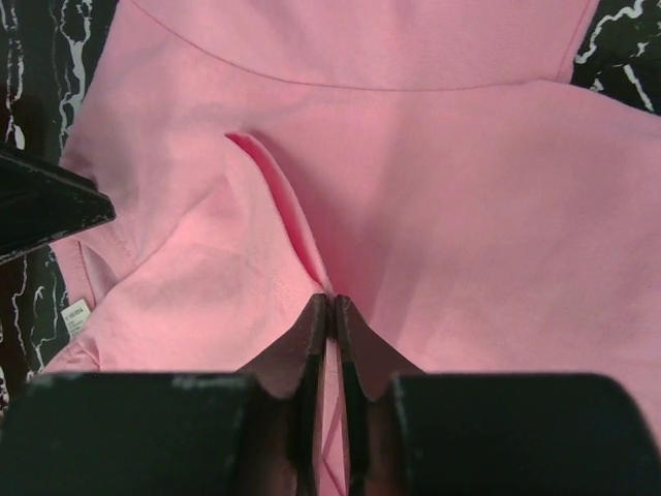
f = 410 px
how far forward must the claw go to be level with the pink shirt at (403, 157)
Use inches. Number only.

2.2

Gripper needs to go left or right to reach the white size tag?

left

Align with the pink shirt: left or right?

right

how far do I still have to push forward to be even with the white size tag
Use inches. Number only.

2.2

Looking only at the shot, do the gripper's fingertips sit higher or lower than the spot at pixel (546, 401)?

higher

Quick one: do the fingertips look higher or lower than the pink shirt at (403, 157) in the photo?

lower

